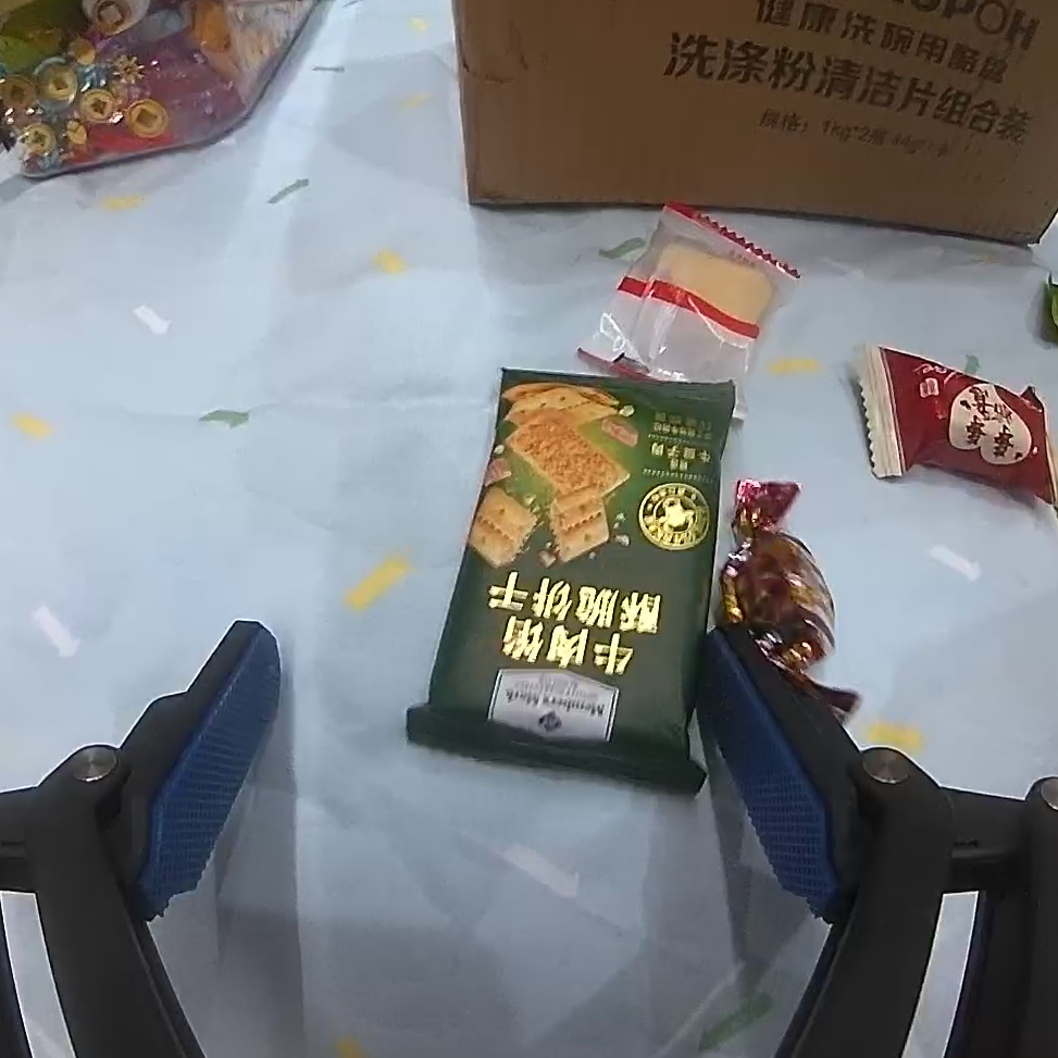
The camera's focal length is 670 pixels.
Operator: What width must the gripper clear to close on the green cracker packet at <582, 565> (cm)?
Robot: 4.5 centimeters
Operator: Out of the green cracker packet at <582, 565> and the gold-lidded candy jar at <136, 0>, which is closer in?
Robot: the green cracker packet
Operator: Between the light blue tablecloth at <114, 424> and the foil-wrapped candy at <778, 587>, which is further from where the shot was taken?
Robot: the light blue tablecloth
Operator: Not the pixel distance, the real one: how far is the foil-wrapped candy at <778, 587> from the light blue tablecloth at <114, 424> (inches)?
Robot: 6.2 inches
